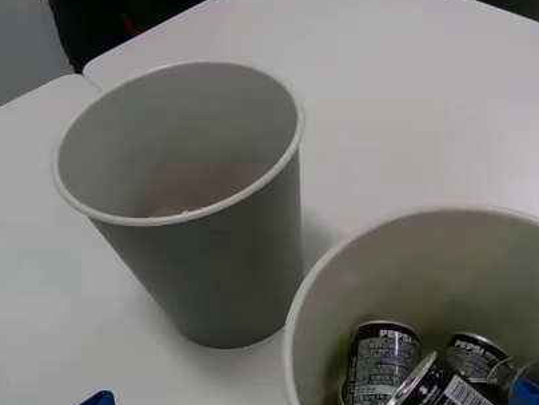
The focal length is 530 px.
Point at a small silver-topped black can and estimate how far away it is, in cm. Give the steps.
Pixel: (468, 353)
Endpoints: (451, 336), (491, 369)
Size in pixels = sqrt((491 - 451)^2 + (369 - 336)^2) = 52 px
True size ≈ 4.1 cm
Depth = focal length * true size / size in pixels = 530 * 4.1 / 52 = 41.8 cm
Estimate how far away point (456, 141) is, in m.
0.730
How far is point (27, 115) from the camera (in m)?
0.864
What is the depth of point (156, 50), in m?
0.956
